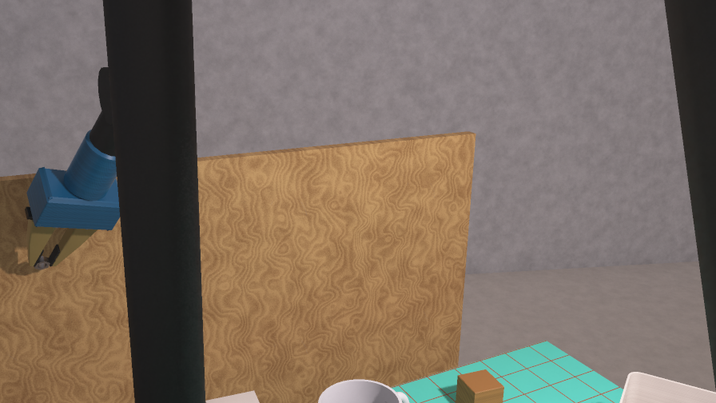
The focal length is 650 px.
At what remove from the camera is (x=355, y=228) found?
3.415ft

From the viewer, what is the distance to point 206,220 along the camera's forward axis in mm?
916

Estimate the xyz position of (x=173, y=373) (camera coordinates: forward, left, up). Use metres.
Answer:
(0.380, 0.108, -0.100)

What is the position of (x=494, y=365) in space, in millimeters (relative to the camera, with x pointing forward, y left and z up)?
(928, -195, -235)

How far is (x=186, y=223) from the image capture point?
0.356m

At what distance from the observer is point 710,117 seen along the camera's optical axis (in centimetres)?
27.5

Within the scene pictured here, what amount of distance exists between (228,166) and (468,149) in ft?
1.379

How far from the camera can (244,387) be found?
3.361ft

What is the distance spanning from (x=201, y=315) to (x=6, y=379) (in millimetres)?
605

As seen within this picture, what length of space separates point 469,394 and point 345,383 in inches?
7.76

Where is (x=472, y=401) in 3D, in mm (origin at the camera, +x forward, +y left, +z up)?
(798, -141, -245)

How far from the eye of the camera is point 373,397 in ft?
2.268

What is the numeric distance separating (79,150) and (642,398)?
697mm

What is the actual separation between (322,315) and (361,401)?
36.7 centimetres

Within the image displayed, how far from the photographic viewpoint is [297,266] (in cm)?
100.9

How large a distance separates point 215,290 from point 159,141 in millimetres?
652

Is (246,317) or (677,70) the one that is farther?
(246,317)

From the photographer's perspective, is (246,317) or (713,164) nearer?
(713,164)

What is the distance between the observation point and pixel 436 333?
1191 mm

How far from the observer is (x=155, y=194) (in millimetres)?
340

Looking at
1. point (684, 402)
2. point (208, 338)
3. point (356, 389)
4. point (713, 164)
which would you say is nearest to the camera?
point (713, 164)

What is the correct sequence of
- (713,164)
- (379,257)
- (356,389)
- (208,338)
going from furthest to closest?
1. (379,257)
2. (208,338)
3. (356,389)
4. (713,164)

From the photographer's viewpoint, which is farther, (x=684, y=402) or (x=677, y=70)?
(x=684, y=402)
